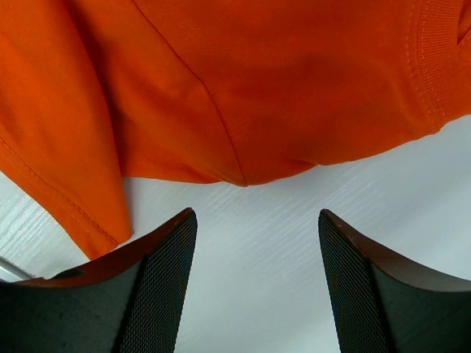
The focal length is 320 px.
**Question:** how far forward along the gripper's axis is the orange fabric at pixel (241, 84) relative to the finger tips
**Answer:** Around 4.4 centimeters forward.

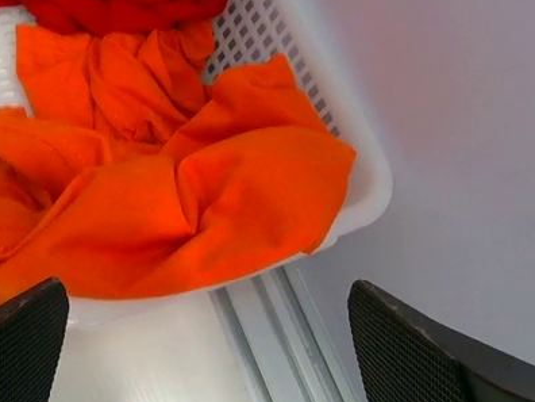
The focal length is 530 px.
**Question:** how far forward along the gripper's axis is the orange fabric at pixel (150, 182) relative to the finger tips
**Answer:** Around 9.4 centimeters forward.

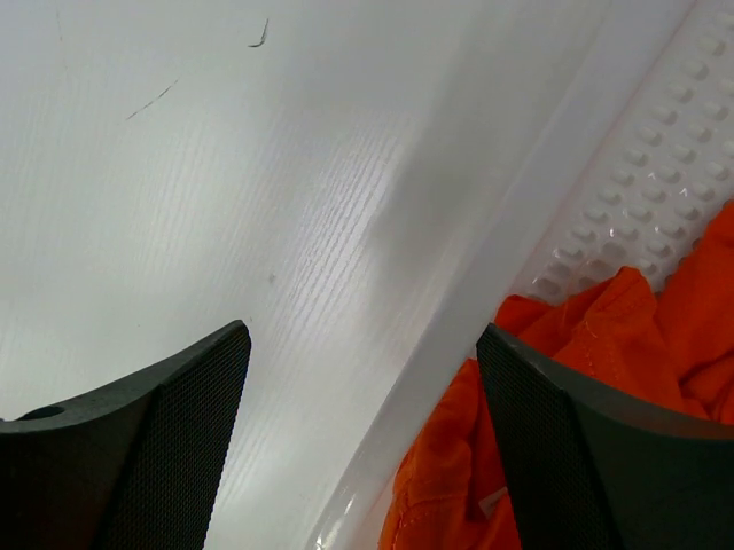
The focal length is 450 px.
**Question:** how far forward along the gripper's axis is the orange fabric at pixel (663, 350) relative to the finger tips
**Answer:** Around 1.2 centimeters forward.

